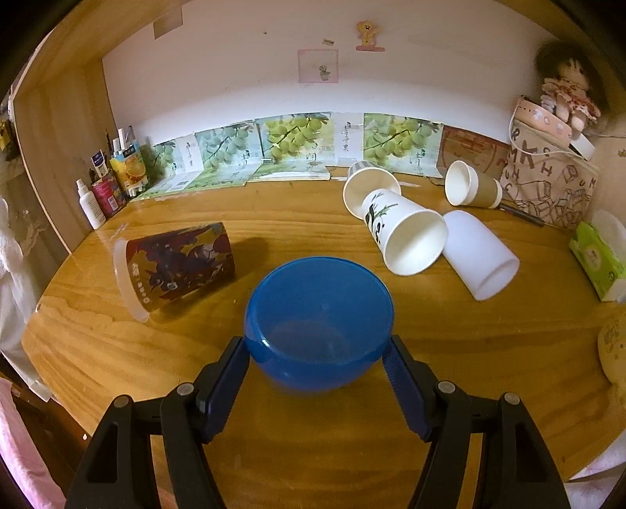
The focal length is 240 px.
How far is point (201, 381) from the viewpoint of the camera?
76mm

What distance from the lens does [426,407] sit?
0.209 feet

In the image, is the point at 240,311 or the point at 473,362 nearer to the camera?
the point at 473,362

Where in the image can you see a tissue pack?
[596,260]

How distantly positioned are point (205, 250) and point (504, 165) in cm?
58.0

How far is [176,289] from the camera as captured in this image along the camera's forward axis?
7.82 inches

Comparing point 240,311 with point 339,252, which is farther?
point 339,252

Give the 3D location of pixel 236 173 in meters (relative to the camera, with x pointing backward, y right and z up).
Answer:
(-0.444, -0.165, 0.210)

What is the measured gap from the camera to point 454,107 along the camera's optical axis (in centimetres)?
31.7

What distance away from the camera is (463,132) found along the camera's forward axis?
348 mm

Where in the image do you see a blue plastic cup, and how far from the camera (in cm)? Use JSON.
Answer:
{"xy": [319, 324], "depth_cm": 8.7}

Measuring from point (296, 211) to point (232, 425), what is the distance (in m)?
0.272

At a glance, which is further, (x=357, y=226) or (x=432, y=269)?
(x=357, y=226)

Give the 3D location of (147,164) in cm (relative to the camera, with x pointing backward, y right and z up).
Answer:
(-48.2, -45.8, 30.3)

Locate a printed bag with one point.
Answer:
(548, 188)

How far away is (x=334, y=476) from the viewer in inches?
4.78

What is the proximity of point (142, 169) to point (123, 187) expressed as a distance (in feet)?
0.221

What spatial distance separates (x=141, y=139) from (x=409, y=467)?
773 millimetres

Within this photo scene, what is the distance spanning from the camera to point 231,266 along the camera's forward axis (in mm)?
230

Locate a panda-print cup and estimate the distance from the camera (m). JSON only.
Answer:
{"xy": [403, 238], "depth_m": 0.219}

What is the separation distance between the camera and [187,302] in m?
0.230
